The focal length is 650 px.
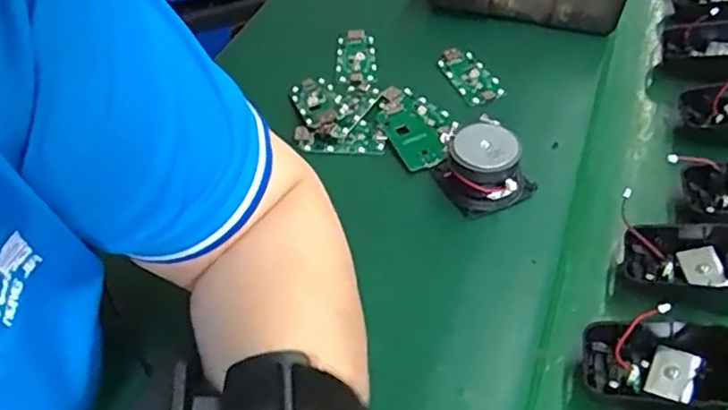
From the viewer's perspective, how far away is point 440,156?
438 mm

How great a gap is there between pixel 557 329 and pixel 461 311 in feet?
0.18

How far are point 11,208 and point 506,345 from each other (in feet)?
0.82

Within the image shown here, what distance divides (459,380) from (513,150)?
14.5cm

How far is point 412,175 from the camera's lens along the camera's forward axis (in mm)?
435

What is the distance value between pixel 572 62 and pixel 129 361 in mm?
397

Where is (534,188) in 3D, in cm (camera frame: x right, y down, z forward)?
(10.8, -1.1, 41.4)

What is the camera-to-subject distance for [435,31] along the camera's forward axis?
1.795ft

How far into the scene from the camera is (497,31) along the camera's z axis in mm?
541

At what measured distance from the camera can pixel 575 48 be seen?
0.53 meters

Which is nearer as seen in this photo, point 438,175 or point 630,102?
point 438,175

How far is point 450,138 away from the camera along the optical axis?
1.336ft

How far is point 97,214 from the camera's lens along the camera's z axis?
248 millimetres

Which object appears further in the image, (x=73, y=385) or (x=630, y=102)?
(x=630, y=102)

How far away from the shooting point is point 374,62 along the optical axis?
518 millimetres

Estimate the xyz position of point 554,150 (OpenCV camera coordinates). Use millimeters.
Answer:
(132, -38, 451)

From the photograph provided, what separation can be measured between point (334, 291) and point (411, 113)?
211 mm

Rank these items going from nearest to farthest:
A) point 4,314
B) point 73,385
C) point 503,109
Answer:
point 4,314, point 73,385, point 503,109

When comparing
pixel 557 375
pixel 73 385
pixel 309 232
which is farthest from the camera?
pixel 557 375

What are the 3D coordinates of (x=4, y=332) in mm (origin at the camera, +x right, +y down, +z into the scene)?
(-128, 45, 231)

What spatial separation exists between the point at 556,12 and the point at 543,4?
0.042 feet

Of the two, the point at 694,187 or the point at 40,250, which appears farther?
the point at 694,187

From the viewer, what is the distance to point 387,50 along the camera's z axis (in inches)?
21.02
